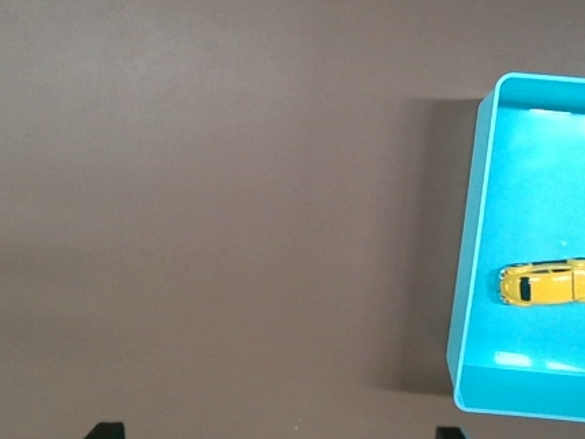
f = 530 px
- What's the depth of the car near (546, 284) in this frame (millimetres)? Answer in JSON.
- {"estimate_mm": 532}
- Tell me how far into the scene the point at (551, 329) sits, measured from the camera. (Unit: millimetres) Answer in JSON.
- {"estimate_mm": 573}
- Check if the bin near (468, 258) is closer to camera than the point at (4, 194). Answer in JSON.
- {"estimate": true}
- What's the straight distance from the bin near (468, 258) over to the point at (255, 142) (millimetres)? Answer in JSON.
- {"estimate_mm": 261}
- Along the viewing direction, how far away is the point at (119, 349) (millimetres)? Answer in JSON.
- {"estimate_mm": 633}
